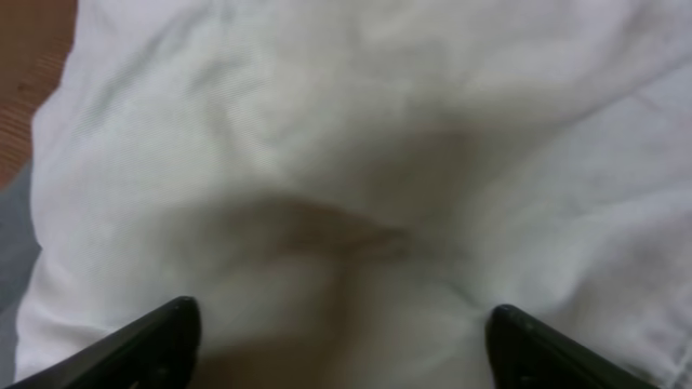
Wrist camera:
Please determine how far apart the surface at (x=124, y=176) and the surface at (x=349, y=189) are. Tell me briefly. Just about 0.074 m.
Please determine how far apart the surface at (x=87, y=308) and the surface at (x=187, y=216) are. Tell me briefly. Just about 0.041 m.
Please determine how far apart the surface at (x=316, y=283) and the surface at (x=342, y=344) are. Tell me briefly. Just about 0.019 m.
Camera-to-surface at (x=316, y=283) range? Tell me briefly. Maybe 0.108 m.
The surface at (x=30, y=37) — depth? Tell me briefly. Roughly 0.243 m from the viewpoint.
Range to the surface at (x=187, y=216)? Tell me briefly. Roughly 0.109 m.
